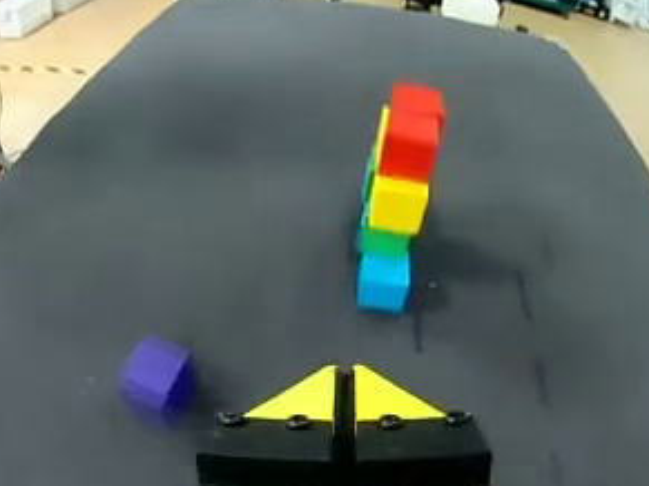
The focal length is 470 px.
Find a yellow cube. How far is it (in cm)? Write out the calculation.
Position in the image: (400, 203)
Opposite edges: (371, 201), (424, 211)
Span in pixels = √((424 − 371)² + (211 − 201)²) = 54 px
Real span ≈ 3.1 cm
Distance from the camera = focal length × real span ÷ span in pixels = 470 × 3.1 ÷ 54 = 27.0 cm
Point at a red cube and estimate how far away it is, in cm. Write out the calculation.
Position in the image: (415, 137)
Opposite edges: (403, 180), (418, 112)
Span in pixels = √((418 − 403)² + (180 − 112)²) = 70 px
Real span ≈ 4.0 cm
Distance from the camera = focal length × real span ÷ span in pixels = 470 × 4.0 ÷ 70 = 26.9 cm
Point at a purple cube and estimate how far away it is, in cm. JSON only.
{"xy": [157, 382], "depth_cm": 21.5}
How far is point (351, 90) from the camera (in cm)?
52.7
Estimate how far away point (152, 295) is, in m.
0.291
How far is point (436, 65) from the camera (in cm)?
60.9
